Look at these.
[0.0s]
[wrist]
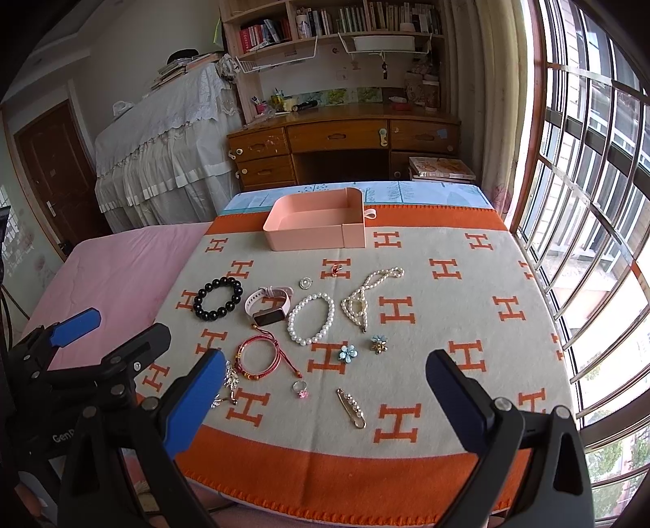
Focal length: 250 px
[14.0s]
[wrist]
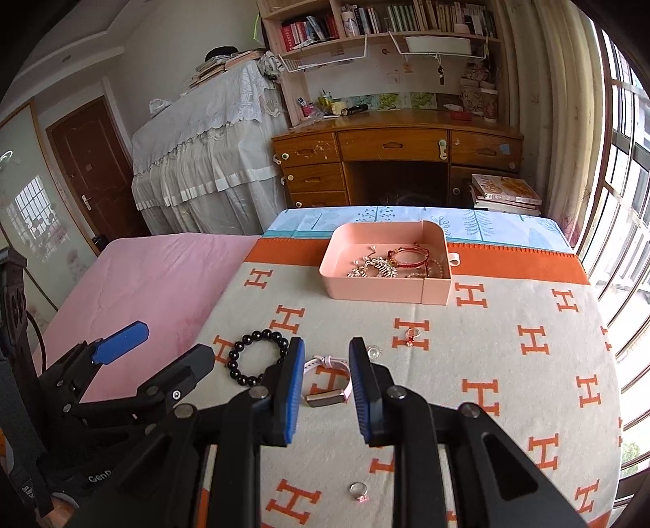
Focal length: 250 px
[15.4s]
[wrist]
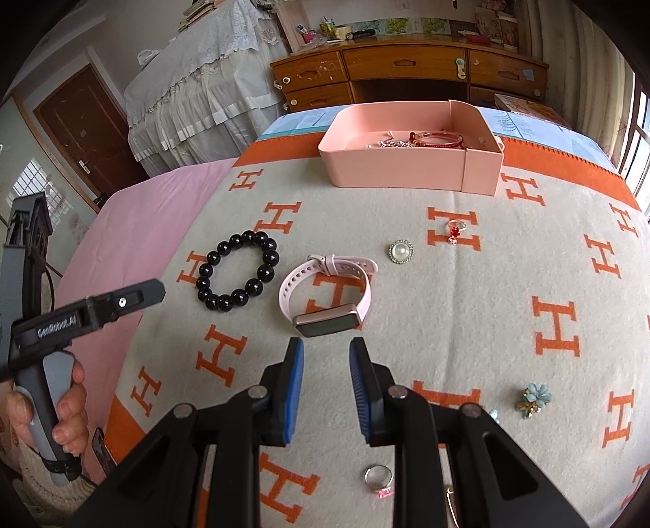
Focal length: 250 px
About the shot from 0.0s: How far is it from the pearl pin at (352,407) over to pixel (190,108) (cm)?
158.2 cm

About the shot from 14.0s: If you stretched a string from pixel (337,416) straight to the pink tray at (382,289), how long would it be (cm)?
roughly 16.7 cm

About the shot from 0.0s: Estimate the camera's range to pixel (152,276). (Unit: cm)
The depth is 67.1 cm.

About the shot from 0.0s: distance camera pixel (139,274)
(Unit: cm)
69.2 cm from the camera.

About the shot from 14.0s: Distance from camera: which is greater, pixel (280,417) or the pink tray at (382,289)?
The pink tray at (382,289) is the farther one.

